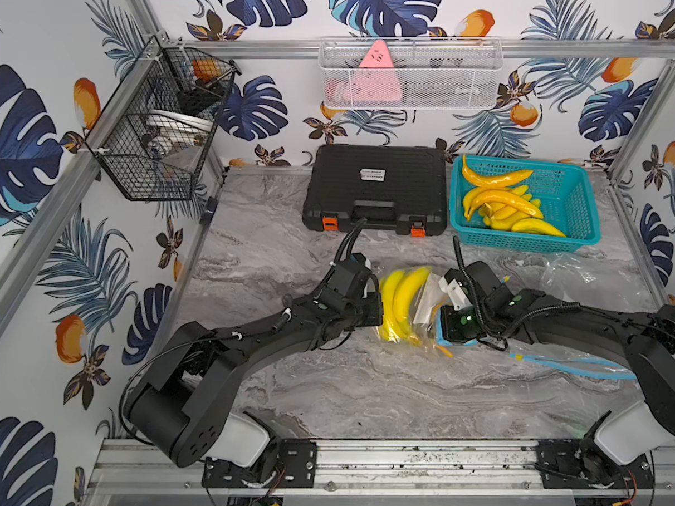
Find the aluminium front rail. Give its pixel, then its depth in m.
(461, 471), 0.761 m
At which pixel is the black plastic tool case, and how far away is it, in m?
(372, 189), 1.103 m
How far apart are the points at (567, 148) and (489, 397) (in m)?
0.766
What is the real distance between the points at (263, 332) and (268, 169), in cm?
83.1
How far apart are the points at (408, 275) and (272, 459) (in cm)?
43.3
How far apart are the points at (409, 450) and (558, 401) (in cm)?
31.4
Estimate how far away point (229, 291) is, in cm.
98.9
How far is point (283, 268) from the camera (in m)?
1.029
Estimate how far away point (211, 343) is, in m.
0.489
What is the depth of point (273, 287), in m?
0.996
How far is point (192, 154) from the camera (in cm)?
83.7
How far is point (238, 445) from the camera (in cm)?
58.4
